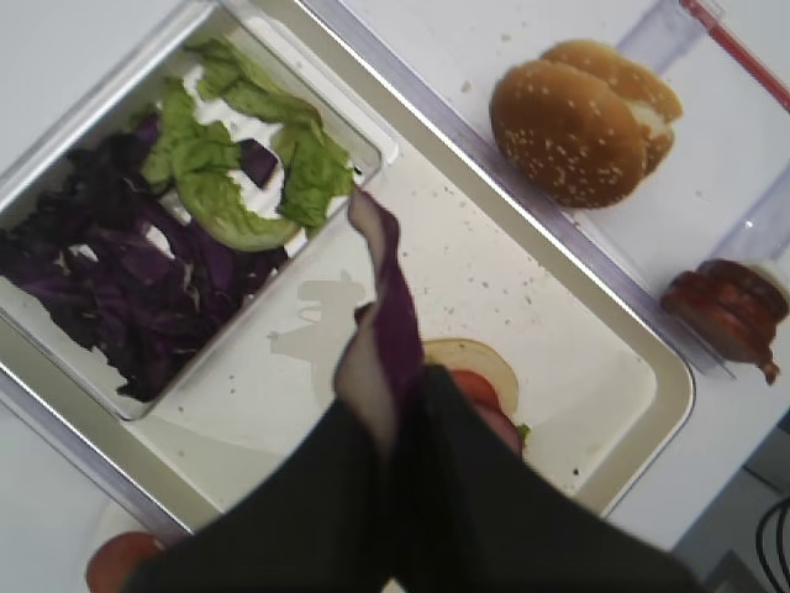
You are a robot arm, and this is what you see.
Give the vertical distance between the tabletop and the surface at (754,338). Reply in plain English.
Relative to the tabletop, the height of the surface at (754,338) is 5.8 centimeters.

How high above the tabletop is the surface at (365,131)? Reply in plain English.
The surface at (365,131) is 3.4 centimeters above the tabletop.

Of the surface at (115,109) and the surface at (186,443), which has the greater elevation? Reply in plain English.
Of the surface at (115,109) and the surface at (186,443), the surface at (115,109) is higher.

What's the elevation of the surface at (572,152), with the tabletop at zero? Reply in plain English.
Measured up from the tabletop, the surface at (572,152) is at 7.8 centimeters.

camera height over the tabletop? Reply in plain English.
The camera is 36.2 centimeters above the tabletop.

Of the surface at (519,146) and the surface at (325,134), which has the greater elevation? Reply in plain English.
Of the surface at (519,146) and the surface at (325,134), the surface at (519,146) is higher.

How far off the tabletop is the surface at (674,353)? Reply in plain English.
Relative to the tabletop, the height of the surface at (674,353) is 2.2 centimeters.

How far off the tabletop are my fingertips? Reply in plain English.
The fingertips are 24.0 centimeters off the tabletop.

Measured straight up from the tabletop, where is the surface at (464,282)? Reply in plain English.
Measured up from the tabletop, the surface at (464,282) is at 0.0 centimeters.

